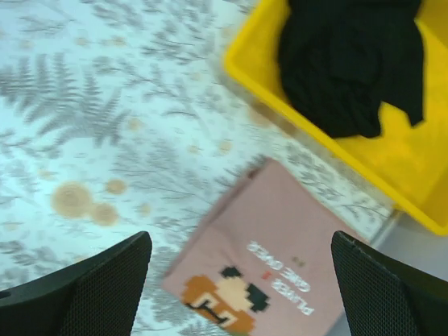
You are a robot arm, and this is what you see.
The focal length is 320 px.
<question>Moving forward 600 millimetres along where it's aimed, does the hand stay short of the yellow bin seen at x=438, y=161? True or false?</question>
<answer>false</answer>
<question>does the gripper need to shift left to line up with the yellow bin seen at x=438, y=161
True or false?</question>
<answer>false</answer>
